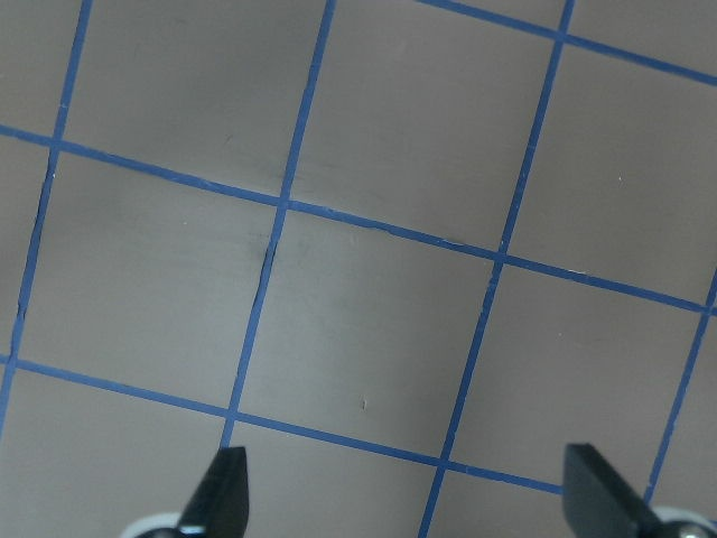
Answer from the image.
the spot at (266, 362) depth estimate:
563mm
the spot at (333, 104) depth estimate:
542mm
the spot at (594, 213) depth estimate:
561mm
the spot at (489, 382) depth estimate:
573mm
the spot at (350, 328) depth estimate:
563mm
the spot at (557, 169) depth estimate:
555mm
